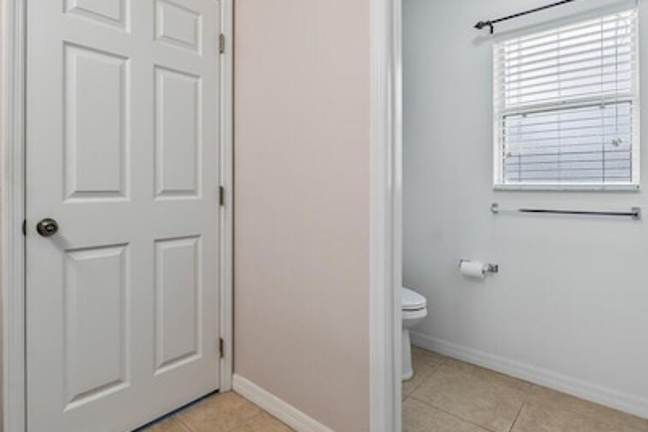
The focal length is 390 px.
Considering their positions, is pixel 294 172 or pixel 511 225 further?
pixel 511 225

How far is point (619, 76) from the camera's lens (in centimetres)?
197

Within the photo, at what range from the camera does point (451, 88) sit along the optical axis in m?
2.46

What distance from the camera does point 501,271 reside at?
2356 mm

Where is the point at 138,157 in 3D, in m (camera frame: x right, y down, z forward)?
(-0.79, -0.25, 1.57)

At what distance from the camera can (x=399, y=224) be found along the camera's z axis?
1488mm

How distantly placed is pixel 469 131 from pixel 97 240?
2.09 metres

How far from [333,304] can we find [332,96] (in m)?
0.84

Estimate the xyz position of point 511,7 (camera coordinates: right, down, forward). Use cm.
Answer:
(105, -119, 221)

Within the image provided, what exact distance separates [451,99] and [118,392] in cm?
236

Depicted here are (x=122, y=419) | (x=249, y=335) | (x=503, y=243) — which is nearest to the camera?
(x=122, y=419)

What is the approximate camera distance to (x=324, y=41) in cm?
156

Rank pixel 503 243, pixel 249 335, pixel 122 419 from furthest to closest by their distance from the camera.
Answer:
1. pixel 503 243
2. pixel 249 335
3. pixel 122 419

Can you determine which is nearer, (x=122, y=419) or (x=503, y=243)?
(x=122, y=419)

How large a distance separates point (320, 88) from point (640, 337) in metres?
1.88

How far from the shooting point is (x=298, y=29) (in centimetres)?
164

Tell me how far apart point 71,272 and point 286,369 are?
3.25 feet

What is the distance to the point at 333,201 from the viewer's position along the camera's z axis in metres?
1.58

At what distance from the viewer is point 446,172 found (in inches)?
99.3

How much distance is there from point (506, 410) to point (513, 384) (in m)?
0.30

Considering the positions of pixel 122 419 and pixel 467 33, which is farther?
pixel 467 33

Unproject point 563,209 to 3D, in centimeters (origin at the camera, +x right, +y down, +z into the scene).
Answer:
(123, -5, 213)

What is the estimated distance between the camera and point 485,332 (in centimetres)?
243
